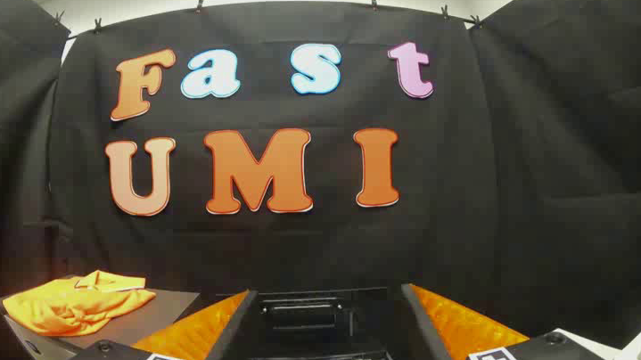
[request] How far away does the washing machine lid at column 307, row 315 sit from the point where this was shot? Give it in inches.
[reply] ~22.1 in
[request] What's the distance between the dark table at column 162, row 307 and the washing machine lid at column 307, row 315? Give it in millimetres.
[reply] ~314 mm
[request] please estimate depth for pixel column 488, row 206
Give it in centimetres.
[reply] ~109.2 cm
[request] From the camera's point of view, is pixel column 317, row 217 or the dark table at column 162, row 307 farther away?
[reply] pixel column 317, row 217
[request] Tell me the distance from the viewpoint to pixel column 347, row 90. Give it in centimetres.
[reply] ~104.5 cm
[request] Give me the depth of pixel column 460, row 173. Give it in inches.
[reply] ~42.6 in
